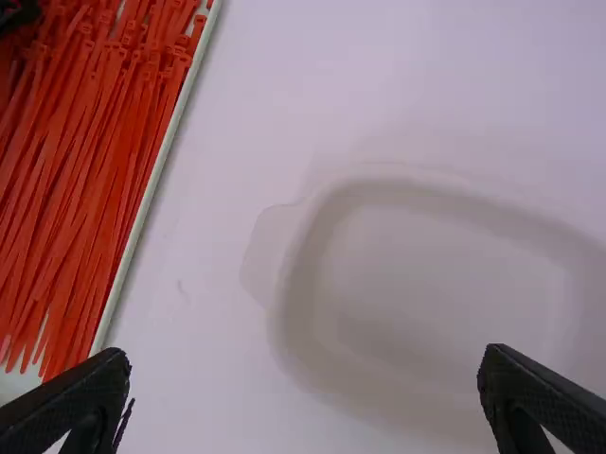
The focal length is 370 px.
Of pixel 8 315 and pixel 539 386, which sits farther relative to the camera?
pixel 8 315

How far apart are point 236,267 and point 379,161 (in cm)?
12.5

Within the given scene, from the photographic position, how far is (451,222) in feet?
0.789

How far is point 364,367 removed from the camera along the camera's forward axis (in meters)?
0.240

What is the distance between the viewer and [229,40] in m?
0.289

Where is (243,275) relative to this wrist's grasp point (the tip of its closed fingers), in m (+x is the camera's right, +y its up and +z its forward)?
(-0.036, 0.009, 0.125)

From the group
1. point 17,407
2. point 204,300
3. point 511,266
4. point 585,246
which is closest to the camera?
point 17,407

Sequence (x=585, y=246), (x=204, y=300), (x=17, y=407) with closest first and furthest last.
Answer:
(x=17, y=407)
(x=585, y=246)
(x=204, y=300)

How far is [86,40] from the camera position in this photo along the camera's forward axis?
0.977 feet

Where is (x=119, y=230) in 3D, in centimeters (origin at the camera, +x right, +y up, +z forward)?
(-13.6, 0.1, 27.2)

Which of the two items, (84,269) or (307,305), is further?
(84,269)

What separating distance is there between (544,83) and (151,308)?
1.037 feet

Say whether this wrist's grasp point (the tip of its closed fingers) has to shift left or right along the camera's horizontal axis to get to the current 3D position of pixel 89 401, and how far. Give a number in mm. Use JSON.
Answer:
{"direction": "left", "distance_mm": 47}

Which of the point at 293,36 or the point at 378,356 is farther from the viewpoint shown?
the point at 293,36

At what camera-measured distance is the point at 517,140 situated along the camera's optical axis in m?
0.243

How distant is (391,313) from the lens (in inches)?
9.49

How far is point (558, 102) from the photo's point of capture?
0.242 meters

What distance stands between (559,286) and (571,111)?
0.377 ft

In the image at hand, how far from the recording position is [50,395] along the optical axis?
0.068 meters

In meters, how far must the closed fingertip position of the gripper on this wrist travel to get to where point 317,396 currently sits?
0.144

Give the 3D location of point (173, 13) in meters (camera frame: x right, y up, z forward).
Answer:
(-0.103, 0.172, 0.291)

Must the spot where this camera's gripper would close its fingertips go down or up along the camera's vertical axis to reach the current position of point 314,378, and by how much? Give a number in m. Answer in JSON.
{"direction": "down", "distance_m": 0.052}

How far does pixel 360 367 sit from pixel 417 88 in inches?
7.65

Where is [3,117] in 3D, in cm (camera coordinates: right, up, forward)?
(-24.6, 9.3, 30.0)

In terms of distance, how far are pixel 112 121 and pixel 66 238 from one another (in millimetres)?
97

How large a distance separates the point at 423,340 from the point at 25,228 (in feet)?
1.017

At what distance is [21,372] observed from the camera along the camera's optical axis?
0.283 meters
